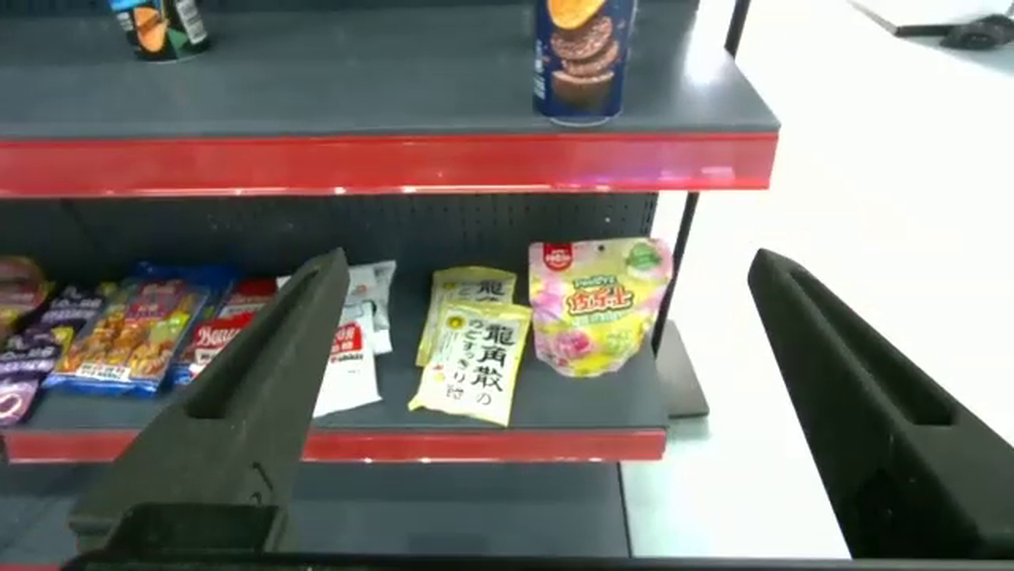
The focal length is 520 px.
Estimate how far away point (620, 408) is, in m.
0.707
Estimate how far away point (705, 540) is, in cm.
103.3
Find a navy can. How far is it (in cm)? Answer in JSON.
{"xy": [585, 57], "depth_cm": 32.3}
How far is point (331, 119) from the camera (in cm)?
36.5
